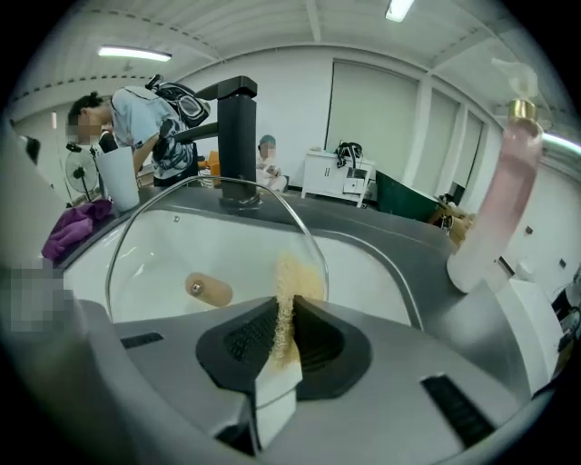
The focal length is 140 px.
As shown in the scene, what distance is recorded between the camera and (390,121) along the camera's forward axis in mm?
1658

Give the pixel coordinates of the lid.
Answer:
(182, 241)

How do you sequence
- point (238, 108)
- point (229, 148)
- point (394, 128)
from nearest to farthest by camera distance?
point (238, 108) < point (229, 148) < point (394, 128)

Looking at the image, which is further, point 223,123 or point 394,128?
point 394,128

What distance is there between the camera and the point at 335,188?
202.7cm

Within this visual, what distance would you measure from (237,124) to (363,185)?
2142 millimetres

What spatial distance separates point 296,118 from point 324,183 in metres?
1.28

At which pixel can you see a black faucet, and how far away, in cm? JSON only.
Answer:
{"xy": [238, 137], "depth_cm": 15.4}

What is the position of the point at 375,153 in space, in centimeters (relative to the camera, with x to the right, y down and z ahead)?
(150.5, -136.8, 203.5)

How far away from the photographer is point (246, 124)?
0.15m

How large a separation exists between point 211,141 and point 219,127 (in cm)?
327.0

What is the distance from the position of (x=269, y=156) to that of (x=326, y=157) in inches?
31.98

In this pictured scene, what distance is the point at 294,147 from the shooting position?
224.8 cm

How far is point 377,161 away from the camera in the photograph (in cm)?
209.7

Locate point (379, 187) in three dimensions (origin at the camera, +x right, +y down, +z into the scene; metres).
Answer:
(1.404, -0.667, 1.921)

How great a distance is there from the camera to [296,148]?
2252 mm

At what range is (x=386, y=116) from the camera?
164.3 centimetres

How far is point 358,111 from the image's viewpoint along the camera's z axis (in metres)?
1.74
